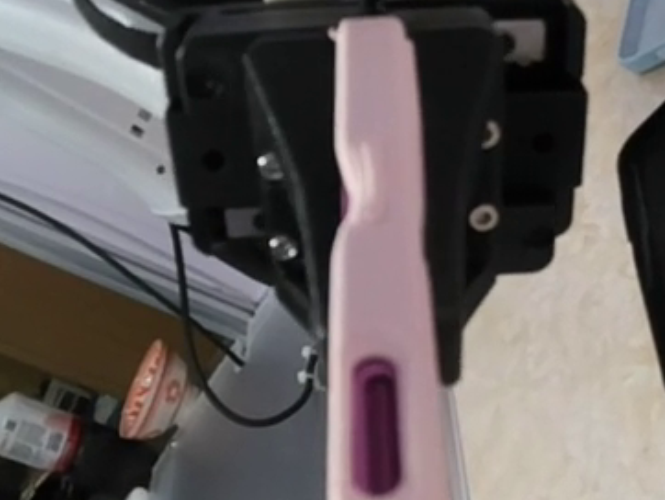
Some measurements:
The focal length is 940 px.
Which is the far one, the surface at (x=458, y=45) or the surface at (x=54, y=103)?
the surface at (x=54, y=103)
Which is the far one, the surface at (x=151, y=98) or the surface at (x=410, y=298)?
the surface at (x=151, y=98)
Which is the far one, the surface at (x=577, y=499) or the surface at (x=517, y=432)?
the surface at (x=517, y=432)
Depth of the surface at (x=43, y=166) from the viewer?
85.3 cm
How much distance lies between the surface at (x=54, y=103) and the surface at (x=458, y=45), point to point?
35.6 cm
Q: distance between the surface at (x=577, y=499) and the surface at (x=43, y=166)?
63.7 cm
